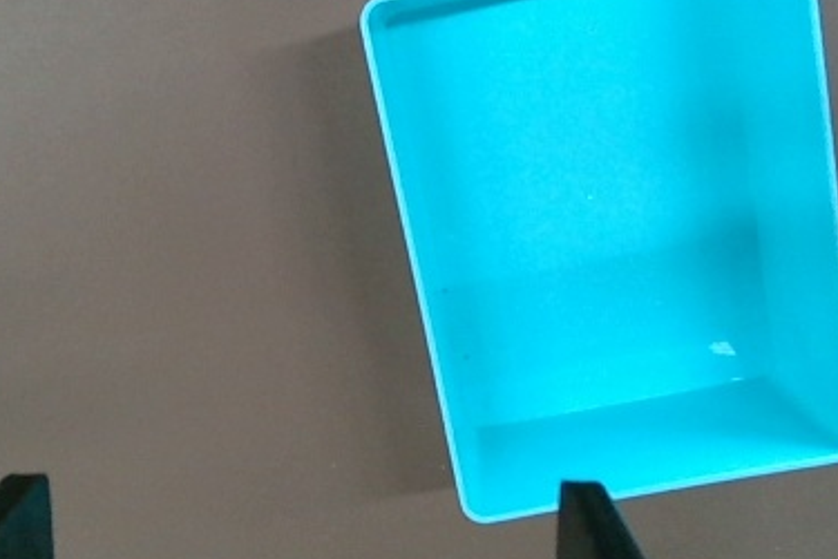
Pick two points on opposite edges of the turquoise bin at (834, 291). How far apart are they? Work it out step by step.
Physical size ≈ 26.2 cm
Edge pixels: (412, 265), (837, 180)
Apparent size = √((837 - 412)² + (265 - 180)²) = 433 px
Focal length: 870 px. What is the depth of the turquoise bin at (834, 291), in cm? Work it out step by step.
Distance from the camera = focal length · physical size / apparent size = 870 · 26.2 / 433 = 52.6 cm
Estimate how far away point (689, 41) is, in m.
0.558
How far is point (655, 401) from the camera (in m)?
0.595
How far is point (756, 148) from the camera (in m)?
0.557
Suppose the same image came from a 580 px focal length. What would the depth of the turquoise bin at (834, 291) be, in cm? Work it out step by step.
Distance from the camera = focal length · physical size / apparent size = 580 · 26.2 / 433 = 35.1 cm
